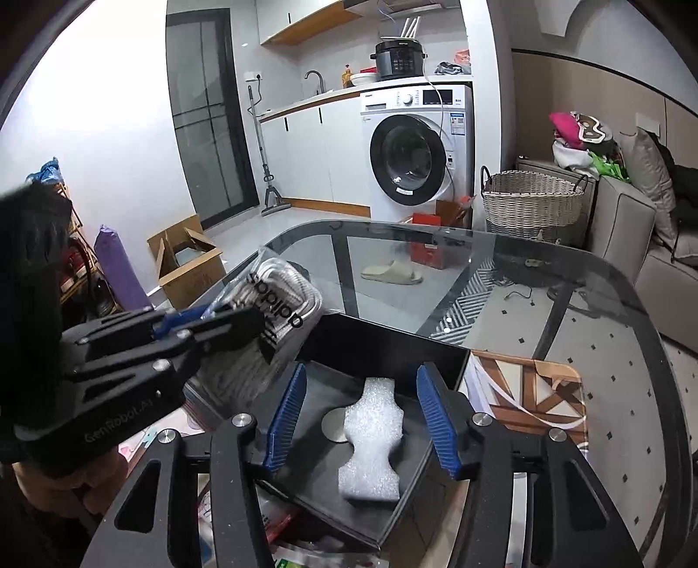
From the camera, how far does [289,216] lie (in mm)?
2036

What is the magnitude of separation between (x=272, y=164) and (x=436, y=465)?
2417 mm

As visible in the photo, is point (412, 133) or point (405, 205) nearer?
point (412, 133)

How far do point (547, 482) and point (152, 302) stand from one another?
1637 millimetres

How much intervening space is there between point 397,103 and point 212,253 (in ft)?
3.737

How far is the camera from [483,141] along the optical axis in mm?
960

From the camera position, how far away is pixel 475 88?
0.821 meters

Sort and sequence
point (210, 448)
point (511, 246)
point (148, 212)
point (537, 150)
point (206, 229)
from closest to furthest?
1. point (210, 448)
2. point (511, 246)
3. point (148, 212)
4. point (537, 150)
5. point (206, 229)

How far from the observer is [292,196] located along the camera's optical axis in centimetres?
211.4

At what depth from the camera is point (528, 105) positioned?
100.0cm

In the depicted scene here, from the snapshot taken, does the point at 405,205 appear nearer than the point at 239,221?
Yes

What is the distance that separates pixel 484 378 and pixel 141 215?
5.139ft

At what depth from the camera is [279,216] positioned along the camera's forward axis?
6.833 feet

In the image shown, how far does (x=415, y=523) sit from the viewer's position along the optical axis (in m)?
0.126

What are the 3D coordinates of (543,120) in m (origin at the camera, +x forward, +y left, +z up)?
(0.995, -1.044, 1.045)

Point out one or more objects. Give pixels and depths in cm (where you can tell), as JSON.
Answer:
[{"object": "white washing machine", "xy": [415, 149], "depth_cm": 119.1}, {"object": "open cardboard box", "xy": [188, 262], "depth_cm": 104.0}, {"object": "woven basket", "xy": [532, 206], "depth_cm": 77.5}, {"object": "pale tiled floor", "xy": [246, 234], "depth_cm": 185.3}, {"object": "glass-topped desk", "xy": [545, 280]}]

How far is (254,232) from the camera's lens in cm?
185.2

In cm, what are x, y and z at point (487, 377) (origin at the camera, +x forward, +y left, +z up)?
(21.0, -11.0, -6.5)
